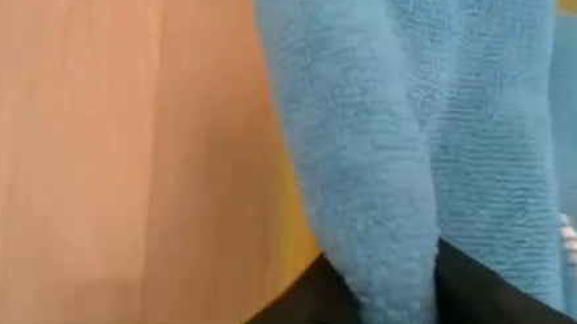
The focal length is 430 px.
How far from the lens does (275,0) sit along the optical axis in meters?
0.093

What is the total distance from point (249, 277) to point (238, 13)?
118mm

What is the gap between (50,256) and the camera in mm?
160

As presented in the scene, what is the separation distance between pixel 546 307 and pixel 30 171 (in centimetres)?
17.0

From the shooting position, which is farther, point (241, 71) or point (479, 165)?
point (241, 71)

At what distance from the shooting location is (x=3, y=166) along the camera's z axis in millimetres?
164

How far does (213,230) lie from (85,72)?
8.0 centimetres

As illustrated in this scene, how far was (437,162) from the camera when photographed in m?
0.112

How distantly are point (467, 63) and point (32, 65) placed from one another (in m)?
0.159

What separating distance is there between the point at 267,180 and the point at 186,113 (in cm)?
4.4

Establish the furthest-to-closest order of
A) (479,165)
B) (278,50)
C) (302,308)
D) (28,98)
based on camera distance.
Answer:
1. (28,98)
2. (479,165)
3. (278,50)
4. (302,308)

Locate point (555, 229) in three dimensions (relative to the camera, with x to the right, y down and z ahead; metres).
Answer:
(0.075, 0.019, 0.111)

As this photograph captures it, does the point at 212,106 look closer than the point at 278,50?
No

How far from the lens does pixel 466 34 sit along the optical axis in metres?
0.119

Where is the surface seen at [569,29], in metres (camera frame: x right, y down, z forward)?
(0.107, -0.051, 0.152)

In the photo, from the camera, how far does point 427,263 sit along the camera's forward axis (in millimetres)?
76

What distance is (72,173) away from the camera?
0.553 ft

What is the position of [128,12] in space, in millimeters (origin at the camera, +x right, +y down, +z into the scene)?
(-66, -62, 188)

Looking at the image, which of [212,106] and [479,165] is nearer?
[479,165]

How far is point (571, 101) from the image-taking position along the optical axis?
0.149m

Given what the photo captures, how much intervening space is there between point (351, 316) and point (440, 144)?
0.209 feet

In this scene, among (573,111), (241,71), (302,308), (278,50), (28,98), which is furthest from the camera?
(241,71)

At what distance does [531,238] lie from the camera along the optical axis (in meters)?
0.108
